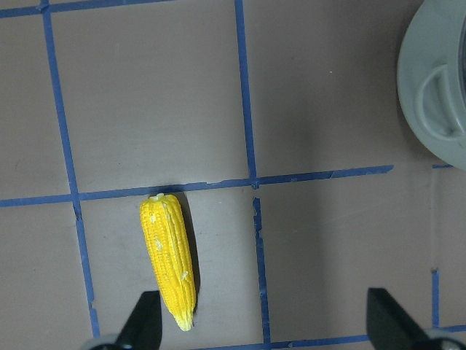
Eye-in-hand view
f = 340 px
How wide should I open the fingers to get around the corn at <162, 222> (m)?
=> Around 0.047 m
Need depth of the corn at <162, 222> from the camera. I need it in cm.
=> Around 40.9 cm
